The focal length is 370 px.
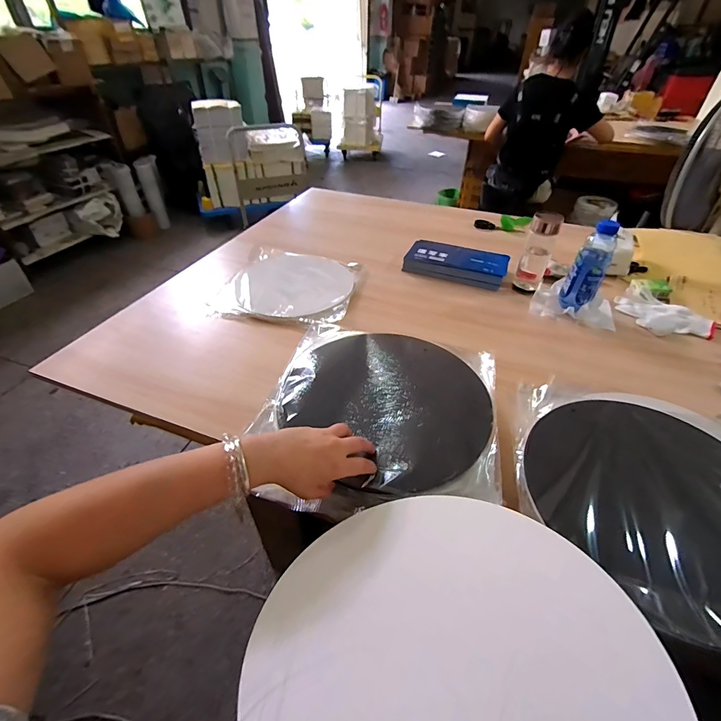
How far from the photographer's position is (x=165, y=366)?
2.499ft

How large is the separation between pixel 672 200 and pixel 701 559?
1.240 m

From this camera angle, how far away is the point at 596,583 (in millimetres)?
316

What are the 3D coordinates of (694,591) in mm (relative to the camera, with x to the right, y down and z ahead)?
(327, 225, 364)

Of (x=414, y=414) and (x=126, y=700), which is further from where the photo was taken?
(x=126, y=700)

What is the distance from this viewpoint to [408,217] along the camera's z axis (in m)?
1.282

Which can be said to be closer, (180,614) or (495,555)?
(495,555)

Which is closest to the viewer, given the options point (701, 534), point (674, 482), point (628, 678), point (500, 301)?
point (628, 678)

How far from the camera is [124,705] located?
0.906 meters

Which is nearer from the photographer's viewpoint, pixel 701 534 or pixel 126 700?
pixel 701 534

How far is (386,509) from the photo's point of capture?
41.0 centimetres

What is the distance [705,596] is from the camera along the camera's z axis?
1.184 feet

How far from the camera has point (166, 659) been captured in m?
0.982

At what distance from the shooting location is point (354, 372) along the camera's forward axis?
57.4 centimetres

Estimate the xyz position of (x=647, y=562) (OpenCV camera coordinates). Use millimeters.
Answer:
(300, 211, 389)

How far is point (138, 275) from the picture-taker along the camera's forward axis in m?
2.162

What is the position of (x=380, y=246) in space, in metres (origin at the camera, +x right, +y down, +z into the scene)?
(0.062, -0.353, 1.152)

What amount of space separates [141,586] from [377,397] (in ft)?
3.511

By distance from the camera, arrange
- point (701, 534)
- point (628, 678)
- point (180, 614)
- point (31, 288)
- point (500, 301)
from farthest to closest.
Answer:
point (31, 288), point (180, 614), point (500, 301), point (701, 534), point (628, 678)

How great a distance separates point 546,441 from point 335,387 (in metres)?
0.293

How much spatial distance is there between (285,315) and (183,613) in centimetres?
91.5

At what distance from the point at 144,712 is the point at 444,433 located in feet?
3.437

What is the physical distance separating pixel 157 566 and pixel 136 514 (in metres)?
1.076
